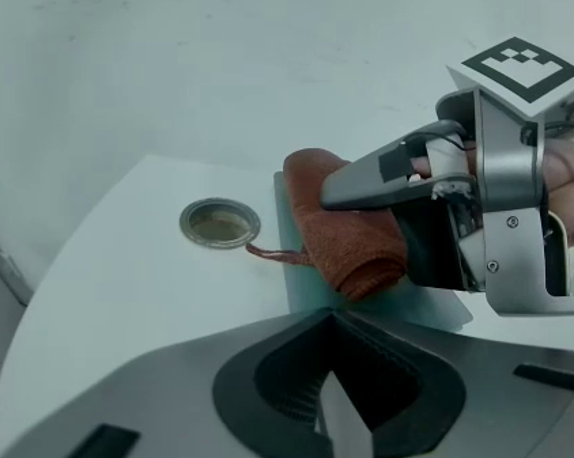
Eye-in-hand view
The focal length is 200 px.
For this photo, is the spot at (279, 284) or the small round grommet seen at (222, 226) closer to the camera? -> spot at (279, 284)
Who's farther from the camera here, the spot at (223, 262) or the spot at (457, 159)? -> spot at (223, 262)
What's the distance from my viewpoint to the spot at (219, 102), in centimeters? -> 24.0
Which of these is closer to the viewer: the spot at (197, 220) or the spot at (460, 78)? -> spot at (460, 78)
